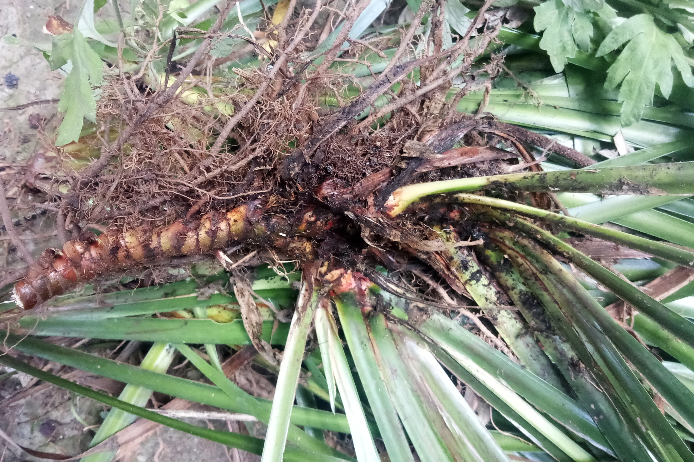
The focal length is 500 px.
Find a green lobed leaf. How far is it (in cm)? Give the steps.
Position in the image: (79, 88)
Edge pixels: (68, 142), (83, 36)
Size in the image = √((83 - 68)² + (142 - 36)²) = 107 px
True size ≈ 6.0 cm
Depth = focal length × true size / size in the image = 500 × 6.0 / 107 = 28.0 cm
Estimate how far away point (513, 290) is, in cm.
36.4
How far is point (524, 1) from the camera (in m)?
0.368
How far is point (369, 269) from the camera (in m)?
0.370
